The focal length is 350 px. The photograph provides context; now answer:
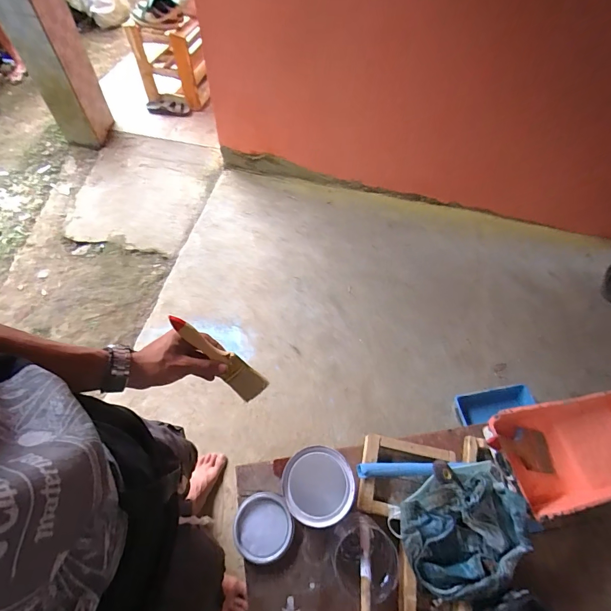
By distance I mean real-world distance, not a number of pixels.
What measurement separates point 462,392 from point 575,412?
583 mm

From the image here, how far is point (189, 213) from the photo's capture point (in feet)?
5.405

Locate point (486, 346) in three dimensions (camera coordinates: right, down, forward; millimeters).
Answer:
(674, 154, 1317)

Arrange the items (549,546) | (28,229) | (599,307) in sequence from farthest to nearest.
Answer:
(28,229) → (599,307) → (549,546)

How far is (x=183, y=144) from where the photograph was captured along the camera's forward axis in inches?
69.52

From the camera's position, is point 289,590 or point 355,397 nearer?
point 289,590

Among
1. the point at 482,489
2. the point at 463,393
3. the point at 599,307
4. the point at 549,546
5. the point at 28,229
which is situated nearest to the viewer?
the point at 482,489

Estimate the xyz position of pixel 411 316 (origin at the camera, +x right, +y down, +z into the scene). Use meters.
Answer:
(0.418, 0.045, 1.392)

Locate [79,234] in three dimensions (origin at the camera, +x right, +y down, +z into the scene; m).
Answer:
(-0.991, -0.313, 1.547)

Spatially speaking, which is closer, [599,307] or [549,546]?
[549,546]

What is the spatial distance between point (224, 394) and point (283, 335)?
302mm

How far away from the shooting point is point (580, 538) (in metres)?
0.583

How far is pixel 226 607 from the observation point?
3.060 feet

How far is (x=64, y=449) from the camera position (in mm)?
265

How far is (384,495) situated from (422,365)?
2.436ft

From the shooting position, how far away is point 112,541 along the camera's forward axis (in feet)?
0.953

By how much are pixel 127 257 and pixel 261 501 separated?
1261 millimetres

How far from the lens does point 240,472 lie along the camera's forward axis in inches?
24.23

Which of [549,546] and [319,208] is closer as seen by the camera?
[549,546]

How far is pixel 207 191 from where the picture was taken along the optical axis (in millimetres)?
1683

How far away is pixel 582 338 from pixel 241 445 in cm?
132.8

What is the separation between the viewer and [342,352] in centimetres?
132.1
